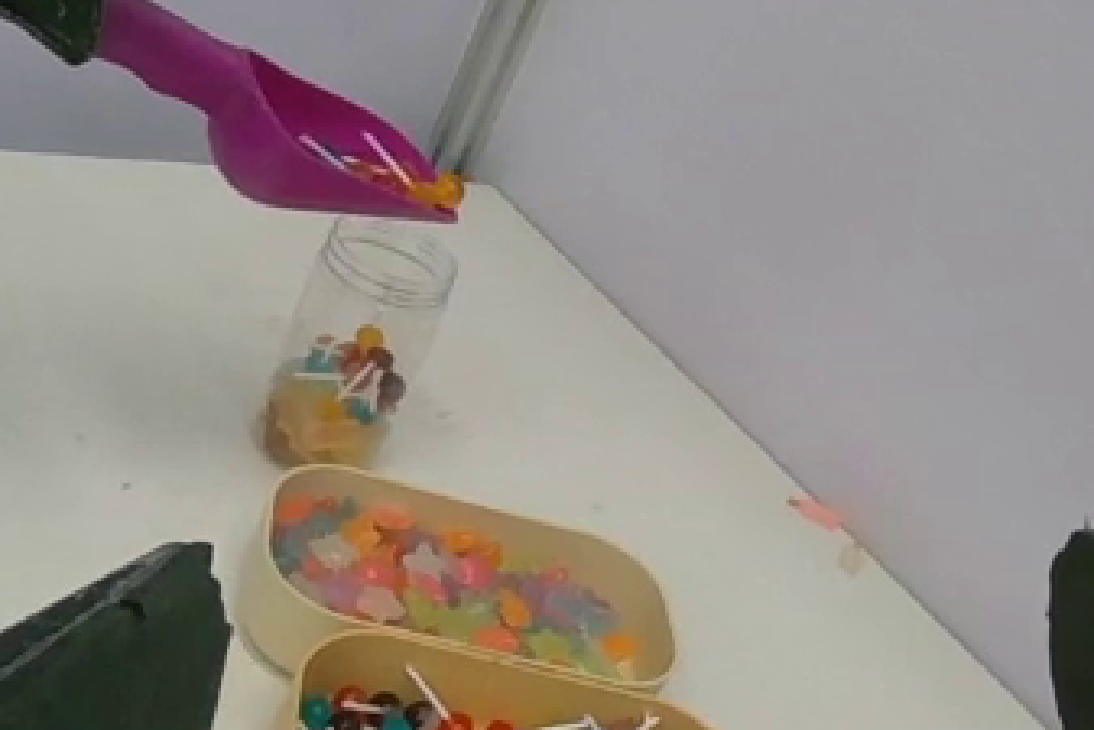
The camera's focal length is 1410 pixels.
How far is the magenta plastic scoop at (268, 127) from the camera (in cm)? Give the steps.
Physical span ≈ 5.1 cm
Edges: (237, 188), (295, 76)
Span in pixels = √((295 - 237)² + (188 - 76)²) = 126 px
Depth = focal length · physical span / span in pixels = 1410 · 5.1 / 126 = 57.1 cm
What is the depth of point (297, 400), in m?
0.667
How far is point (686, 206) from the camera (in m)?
0.959
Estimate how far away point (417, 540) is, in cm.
63.3
